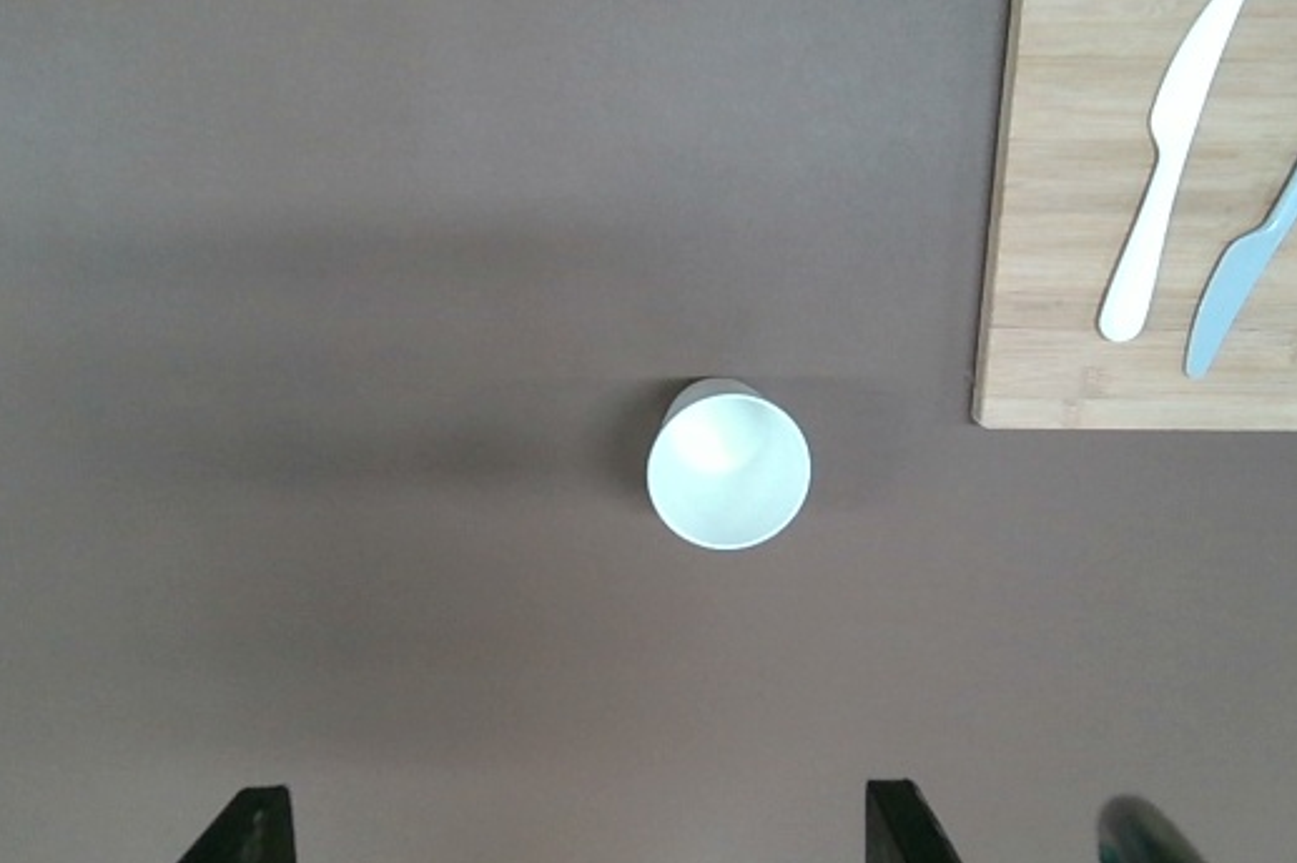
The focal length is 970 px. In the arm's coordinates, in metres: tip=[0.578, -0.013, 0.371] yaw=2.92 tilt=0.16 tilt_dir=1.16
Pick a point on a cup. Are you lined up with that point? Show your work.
Cup: at (728, 457)
Where the gripper would land: (635, 363)
Offset right in the image ≈ 0.049 m
Offset up in the image ≈ -0.048 m
Image right, in the arm's axes = (cos(yaw), sin(yaw)) = (cos(2.92), sin(2.92)) = (-0.976, 0.220)
Image up, in the arm's axes = (-sin(yaw), cos(yaw)) = (-0.220, -0.976)
Move = offset right · image right + offset up · image up = 0.049 · (-0.976, 0.220) + (-0.048) · (-0.220, -0.976) = (-0.037, 0.058) m
Target = tip + move = (0.578, -0.013) + (-0.037, 0.058) = (0.541, 0.045) m
Length of the move = √((-0.037)² + 0.058²) = 0.069 m
Lined up (within 0.02 m)? 0.069 ≥ 0.02, so no
